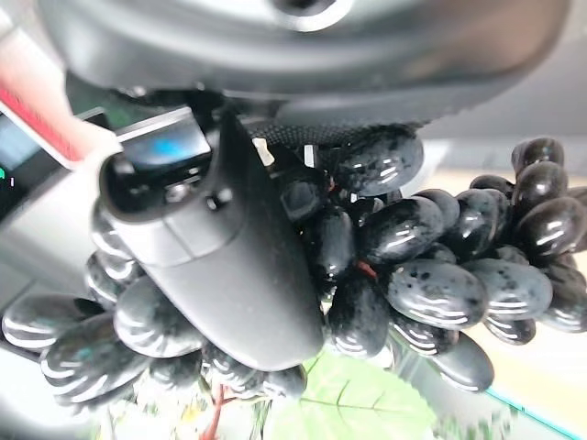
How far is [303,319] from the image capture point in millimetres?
83

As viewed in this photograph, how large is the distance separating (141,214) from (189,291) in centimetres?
2.1

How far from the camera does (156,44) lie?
41mm

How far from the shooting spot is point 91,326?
0.085 meters

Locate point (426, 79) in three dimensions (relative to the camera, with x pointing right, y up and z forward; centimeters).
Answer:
(2.5, 2.7, 5.0)

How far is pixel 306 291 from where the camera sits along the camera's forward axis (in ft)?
0.272

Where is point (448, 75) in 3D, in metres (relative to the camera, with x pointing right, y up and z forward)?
(0.029, 0.028, 0.050)

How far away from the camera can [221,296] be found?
6.6 cm

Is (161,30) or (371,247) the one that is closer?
(161,30)

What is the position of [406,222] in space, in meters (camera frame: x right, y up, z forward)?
(0.034, 0.002, 0.080)

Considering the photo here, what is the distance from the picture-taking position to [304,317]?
8.4 centimetres

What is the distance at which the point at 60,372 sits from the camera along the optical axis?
7.9 centimetres

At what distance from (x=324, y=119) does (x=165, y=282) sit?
53 mm

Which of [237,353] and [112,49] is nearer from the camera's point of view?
[112,49]

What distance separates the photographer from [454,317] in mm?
77

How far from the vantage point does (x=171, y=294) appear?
66 mm

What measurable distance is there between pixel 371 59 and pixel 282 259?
0.047 metres

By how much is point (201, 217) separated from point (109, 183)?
0.021 metres

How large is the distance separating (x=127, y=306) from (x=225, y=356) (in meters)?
0.036

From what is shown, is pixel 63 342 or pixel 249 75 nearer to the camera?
pixel 249 75
